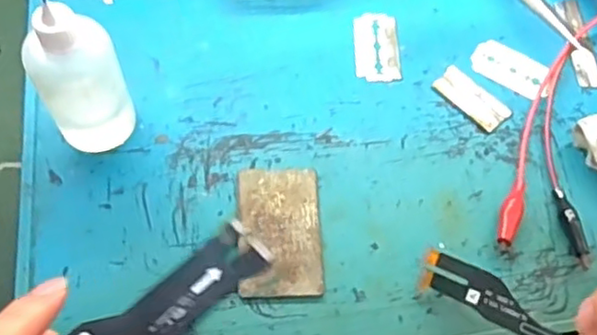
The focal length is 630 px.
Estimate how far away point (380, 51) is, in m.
0.327
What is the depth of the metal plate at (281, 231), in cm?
28.3
